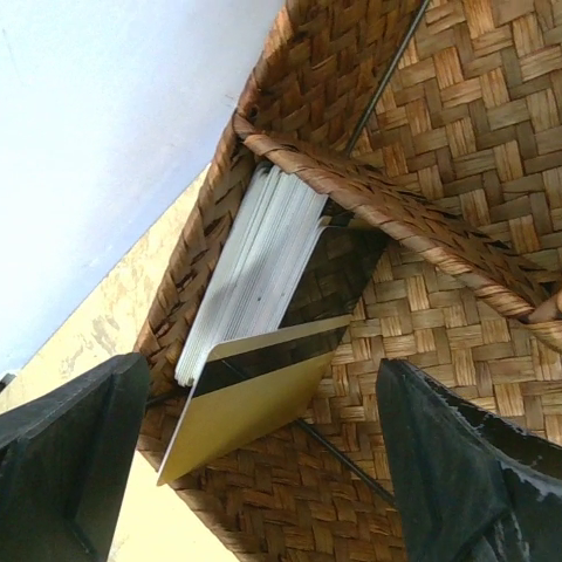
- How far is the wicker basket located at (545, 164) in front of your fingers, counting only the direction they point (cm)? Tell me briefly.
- Approximately 6.0 cm.
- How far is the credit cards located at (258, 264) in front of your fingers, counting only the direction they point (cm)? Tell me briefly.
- Approximately 3.1 cm.
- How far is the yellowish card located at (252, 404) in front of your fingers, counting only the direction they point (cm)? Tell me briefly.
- Approximately 0.6 cm.
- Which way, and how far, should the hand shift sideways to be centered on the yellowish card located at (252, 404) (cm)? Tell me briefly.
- 0.5 cm left or so.
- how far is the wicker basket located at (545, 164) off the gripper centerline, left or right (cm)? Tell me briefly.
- From here, 9.3 cm right.
